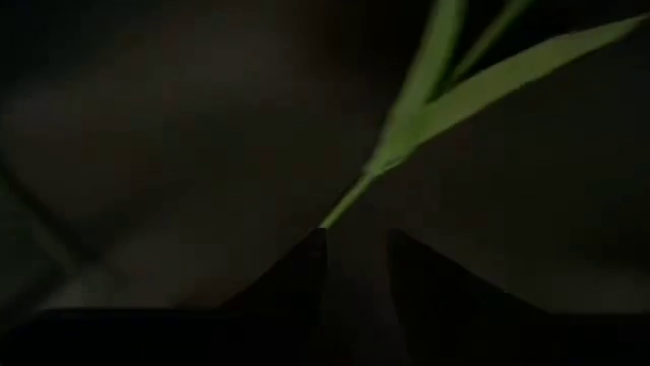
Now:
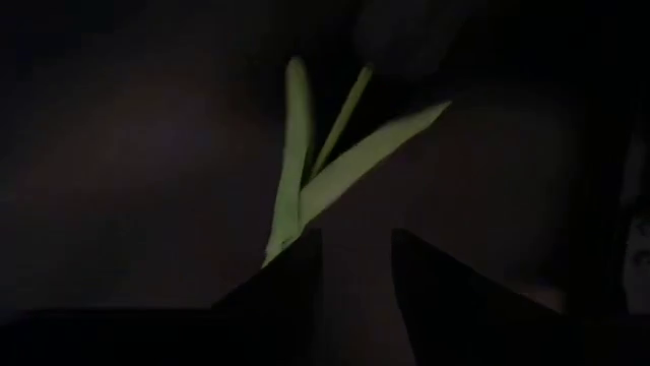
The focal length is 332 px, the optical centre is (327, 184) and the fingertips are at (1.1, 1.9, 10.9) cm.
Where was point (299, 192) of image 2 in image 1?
[423, 107]
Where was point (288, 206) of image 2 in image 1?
[408, 120]
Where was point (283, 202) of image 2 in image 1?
[404, 114]
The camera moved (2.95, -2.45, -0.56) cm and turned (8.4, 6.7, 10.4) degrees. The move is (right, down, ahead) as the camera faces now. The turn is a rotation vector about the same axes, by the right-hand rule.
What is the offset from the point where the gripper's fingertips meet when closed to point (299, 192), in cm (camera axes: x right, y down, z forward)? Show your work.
Match in image 1: (423, 107)
Lens distortion: small
Corrected for the turn = (423, 107) rotated by (-8.4, -6.7, -10.4) degrees = (370, 146)
Parallax in x = 370 - 299 = 71 px
Pixels from centre = 370 - 327 = 43 px
Depth = (focal length × move right - pixels from centre × move ahead) / parallax = (332 × 2.95 - 43 × (-0.56)) / 71 = (979.4 - (-24.08)) / 71 = 1003.48 / 71 = 14.1 cm
Right of the camera = (x - centre x) × depth / focal length = (299 - 327) × 14.1 / 332 = -1.2 cm
Down from the camera = (y - centre y) × depth / focal length = (192 - 184) × 14.1 / 332 = 0.3 cm
From the fingertips = (right, down, depth) - fingertips = (-1.2, 0.3, 14.1) - (1.1, 1.9, 10.9) = (-2.3, -1.6, 3.2) cm
Would closing now pinch that exact spot? no
